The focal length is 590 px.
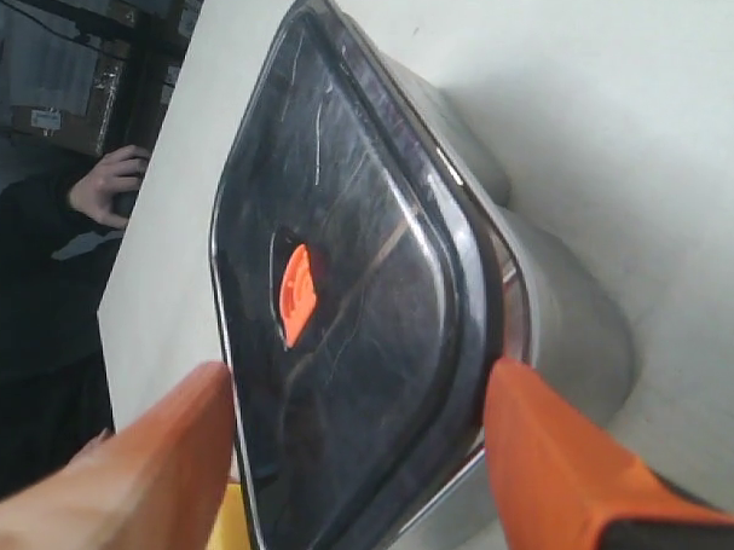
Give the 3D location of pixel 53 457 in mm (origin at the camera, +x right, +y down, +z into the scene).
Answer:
(-462, 268, 902)

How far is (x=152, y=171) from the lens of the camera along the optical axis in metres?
0.787

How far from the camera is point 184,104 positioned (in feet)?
2.381

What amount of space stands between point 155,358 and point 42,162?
158.9cm

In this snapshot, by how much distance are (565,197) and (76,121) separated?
74.30 inches

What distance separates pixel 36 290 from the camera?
979mm

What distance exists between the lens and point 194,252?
0.576 m

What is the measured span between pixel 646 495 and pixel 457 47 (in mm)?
259

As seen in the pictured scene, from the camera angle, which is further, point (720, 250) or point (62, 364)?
point (62, 364)

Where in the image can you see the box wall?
[562,333]

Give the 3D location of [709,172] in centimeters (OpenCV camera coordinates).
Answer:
(10.3, -3.1, 17.9)

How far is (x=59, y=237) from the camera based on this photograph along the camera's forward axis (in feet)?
3.378

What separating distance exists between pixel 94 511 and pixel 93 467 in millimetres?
12

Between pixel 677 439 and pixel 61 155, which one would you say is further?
pixel 61 155

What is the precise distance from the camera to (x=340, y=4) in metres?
0.415

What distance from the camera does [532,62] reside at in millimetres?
249

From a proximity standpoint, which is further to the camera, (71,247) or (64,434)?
(71,247)

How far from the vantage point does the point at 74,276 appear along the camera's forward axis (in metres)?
1.022
